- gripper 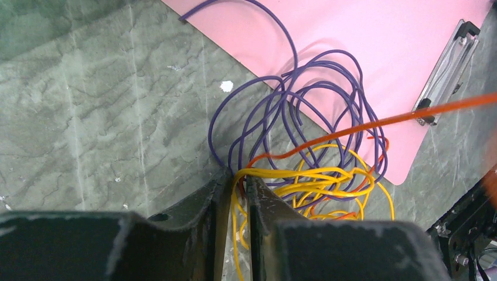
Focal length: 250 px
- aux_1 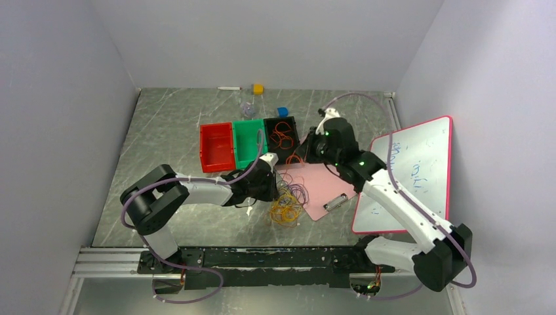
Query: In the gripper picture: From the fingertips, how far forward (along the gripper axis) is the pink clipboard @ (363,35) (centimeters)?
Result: Around 9.2 cm to go.
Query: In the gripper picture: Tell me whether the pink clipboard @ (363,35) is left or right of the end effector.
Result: Easy: right.
